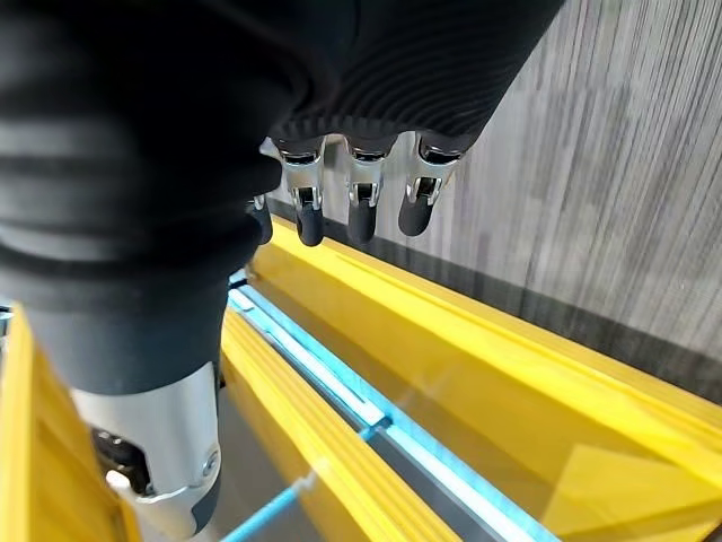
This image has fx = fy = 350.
which one is more distant the point at (164, 466) or the point at (407, 314)
a) the point at (164, 466) b) the point at (407, 314)
b) the point at (407, 314)
Guess how far the point at (601, 270) is from the lens.
a) 0.956 m b) 1.640 m c) 2.816 m d) 0.557 m
d) 0.557 m
How much distance separates the camera from the point at (439, 103)?
a) 0.017 m b) 0.077 m c) 0.047 m d) 0.028 m
b) 0.077 m
Taking depth into account, what's the distance between the point at (407, 314) and the point at (164, 466)?
a) 0.644 m b) 0.386 m c) 0.231 m d) 0.138 m
a) 0.644 m
